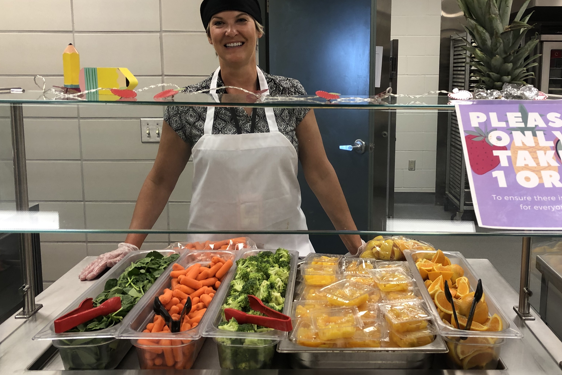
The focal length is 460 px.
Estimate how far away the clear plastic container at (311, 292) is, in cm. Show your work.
Edge pixels: (296, 298), (327, 301)
Physical size ≈ 7.7 cm
Size in pixels = √((327 − 296)² + (301 − 298)²) = 31 px
Depth = focal length × physical size / size in pixels = 460 × 7.7 / 31 = 114.3 cm
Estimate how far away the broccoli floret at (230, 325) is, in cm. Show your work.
Edge pixels: (218, 325), (238, 328)
Physical size ≈ 4.4 cm
Size in pixels = √((238 − 218)² + (328 − 325)²) = 20 px
Depth = focal length × physical size / size in pixels = 460 × 4.4 / 20 = 101.2 cm
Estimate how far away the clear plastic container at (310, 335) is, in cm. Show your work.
Edge pixels: (300, 317), (331, 347)
Physical size ≈ 9.5 cm
Size in pixels = √((331 − 300)² + (347 − 317)²) = 43 px
Depth = focal length × physical size / size in pixels = 460 × 9.5 / 43 = 101.6 cm
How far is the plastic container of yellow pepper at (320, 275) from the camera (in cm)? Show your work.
Edge pixels: (301, 273), (340, 275)
Physical size ≈ 10.4 cm
Size in pixels = √((340 − 301)² + (275 − 273)²) = 39 px
Depth = focal length × physical size / size in pixels = 460 × 10.4 / 39 = 122.7 cm
